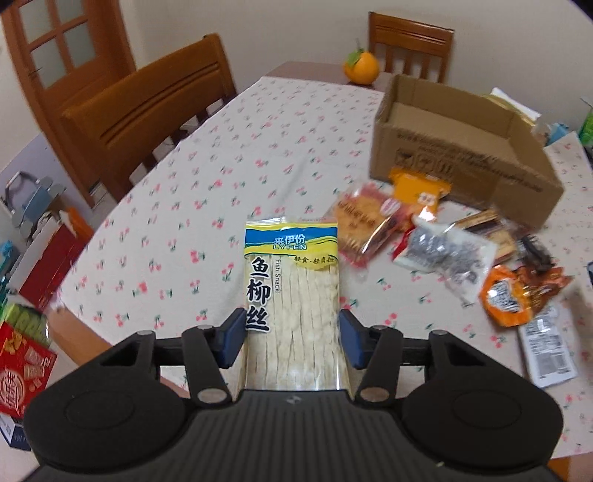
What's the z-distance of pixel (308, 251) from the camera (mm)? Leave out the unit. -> 180
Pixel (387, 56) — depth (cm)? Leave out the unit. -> 97.4
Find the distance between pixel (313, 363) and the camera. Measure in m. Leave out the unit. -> 0.139
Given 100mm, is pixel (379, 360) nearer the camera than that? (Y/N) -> Y
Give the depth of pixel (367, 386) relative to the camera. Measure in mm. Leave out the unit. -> 64
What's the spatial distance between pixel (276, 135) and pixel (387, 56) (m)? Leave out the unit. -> 1.021
